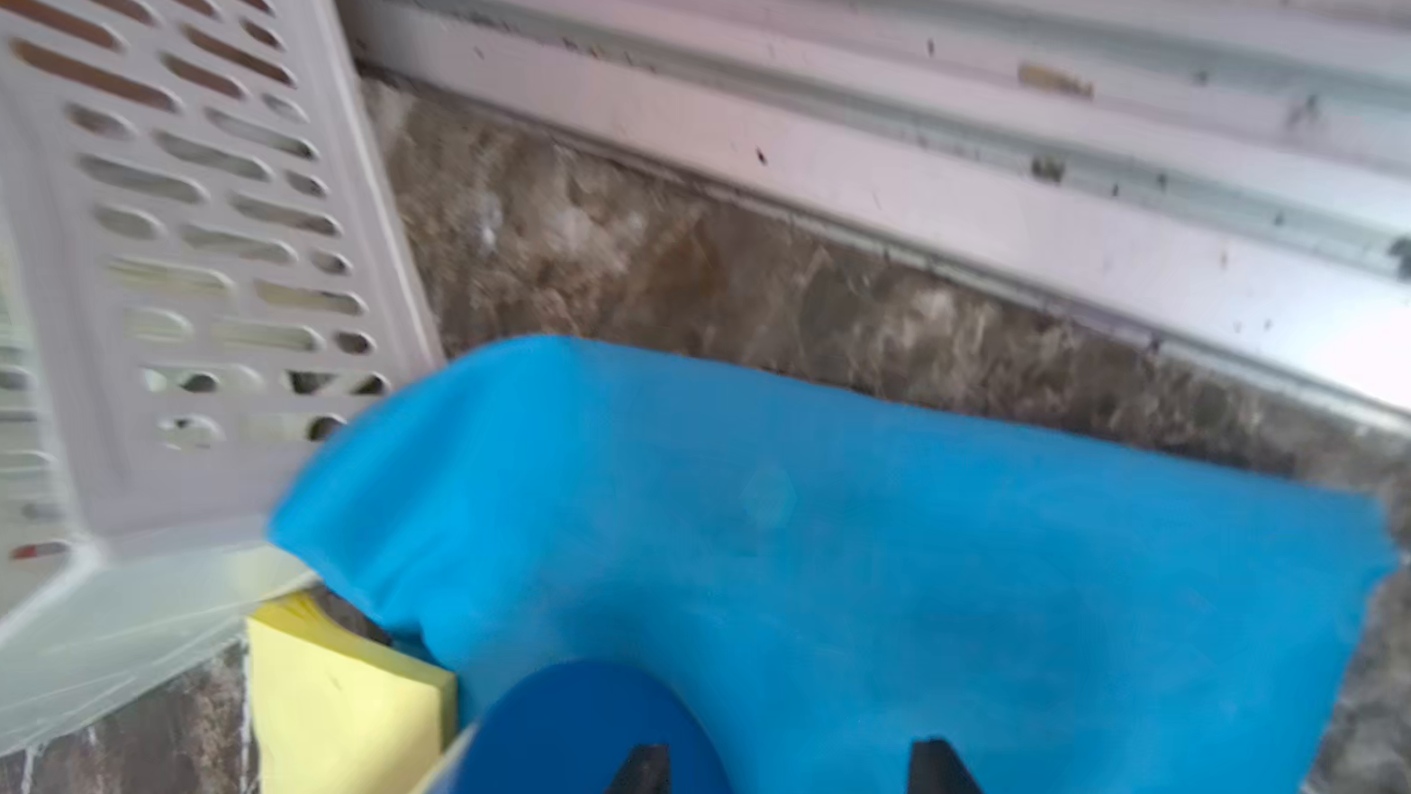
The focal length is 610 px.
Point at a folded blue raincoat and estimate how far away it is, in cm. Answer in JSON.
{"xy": [952, 566], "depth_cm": 12.4}
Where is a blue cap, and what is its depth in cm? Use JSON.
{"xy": [576, 782], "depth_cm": 12.0}
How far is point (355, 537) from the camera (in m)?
0.15
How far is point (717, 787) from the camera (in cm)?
14.0
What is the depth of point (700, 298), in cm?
16.3
